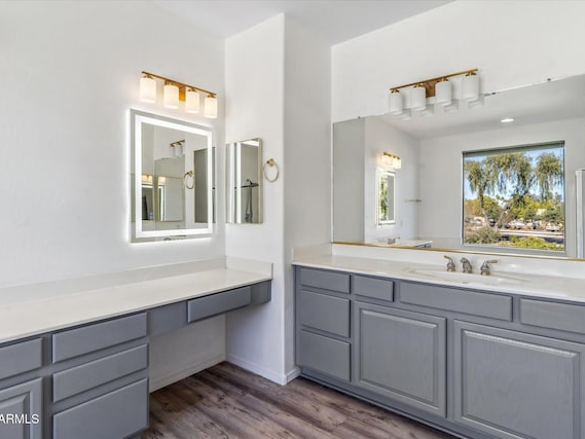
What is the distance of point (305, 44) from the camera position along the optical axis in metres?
2.66

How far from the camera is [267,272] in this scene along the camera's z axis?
258cm

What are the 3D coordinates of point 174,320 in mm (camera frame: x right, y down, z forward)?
(-663, 565, 1928)

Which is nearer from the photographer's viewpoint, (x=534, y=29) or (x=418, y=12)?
(x=534, y=29)

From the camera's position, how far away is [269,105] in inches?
99.8

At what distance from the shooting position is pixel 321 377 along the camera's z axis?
251cm

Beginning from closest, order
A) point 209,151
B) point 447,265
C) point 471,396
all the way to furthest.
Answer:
point 471,396
point 447,265
point 209,151

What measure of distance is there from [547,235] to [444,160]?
2.54 ft

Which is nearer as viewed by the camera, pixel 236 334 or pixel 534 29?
pixel 534 29

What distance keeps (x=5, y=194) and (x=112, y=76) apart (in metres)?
0.92

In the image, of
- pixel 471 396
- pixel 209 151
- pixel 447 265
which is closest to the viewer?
pixel 471 396

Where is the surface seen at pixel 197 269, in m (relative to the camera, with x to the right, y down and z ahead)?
(-0.73, 0.39, 2.64)

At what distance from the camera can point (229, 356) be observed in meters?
2.89

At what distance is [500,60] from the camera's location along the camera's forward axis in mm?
2137

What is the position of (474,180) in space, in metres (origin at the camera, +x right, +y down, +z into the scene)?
(1.21, -0.26, 2.28)

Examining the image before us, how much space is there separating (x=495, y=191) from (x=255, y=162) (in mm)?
1663

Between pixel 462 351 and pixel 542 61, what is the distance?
1.73m

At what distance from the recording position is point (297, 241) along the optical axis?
8.67 ft

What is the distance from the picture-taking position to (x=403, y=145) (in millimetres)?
2588

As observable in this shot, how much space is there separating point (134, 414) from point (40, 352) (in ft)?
1.95

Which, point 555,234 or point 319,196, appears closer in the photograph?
point 555,234

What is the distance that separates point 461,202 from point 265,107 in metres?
1.55

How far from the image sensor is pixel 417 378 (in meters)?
2.00
